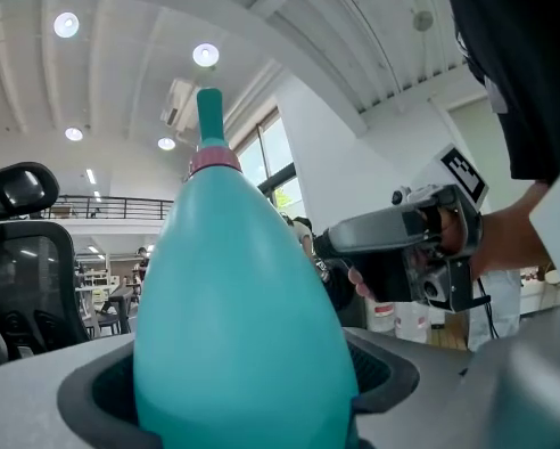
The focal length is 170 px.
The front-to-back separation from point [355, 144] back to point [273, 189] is 1.5 meters.
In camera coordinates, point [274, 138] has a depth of 4.0 meters.
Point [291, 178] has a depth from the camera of 3.6 meters.
